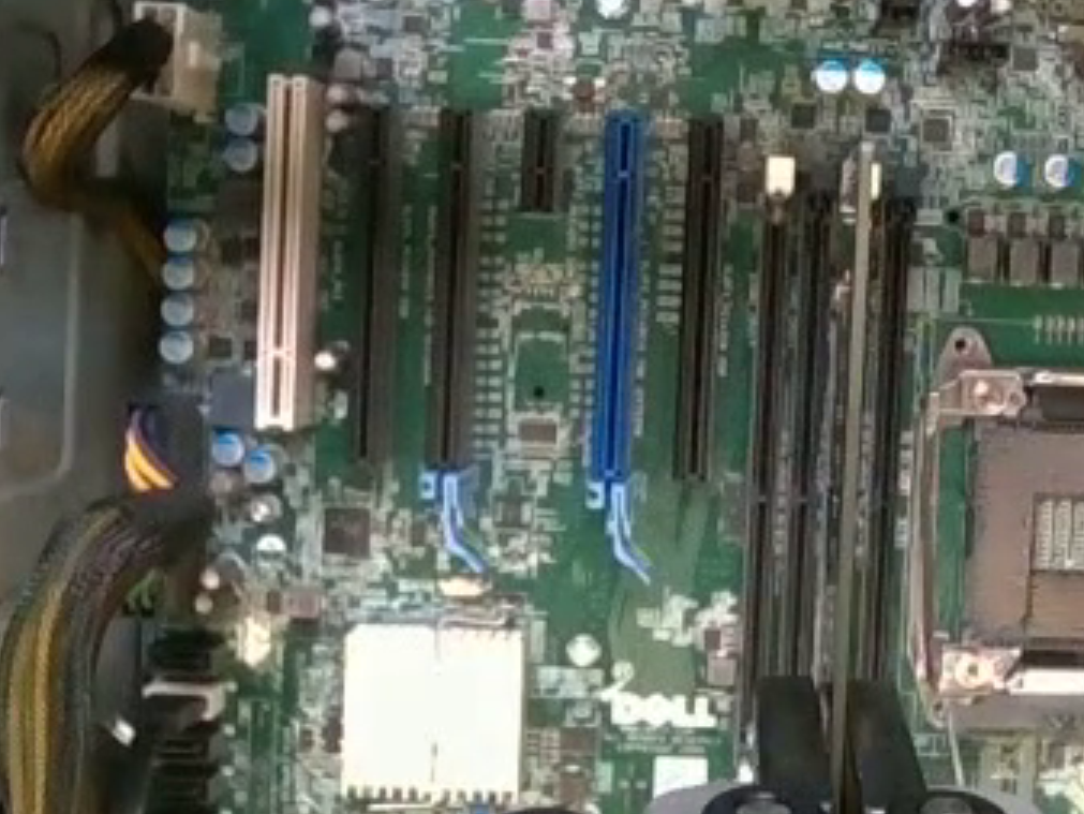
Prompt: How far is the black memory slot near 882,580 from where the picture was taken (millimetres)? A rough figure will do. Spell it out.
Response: three hundred twenty-one millimetres

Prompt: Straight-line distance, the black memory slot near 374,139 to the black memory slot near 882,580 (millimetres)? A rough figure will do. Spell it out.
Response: one hundred sixty-eight millimetres

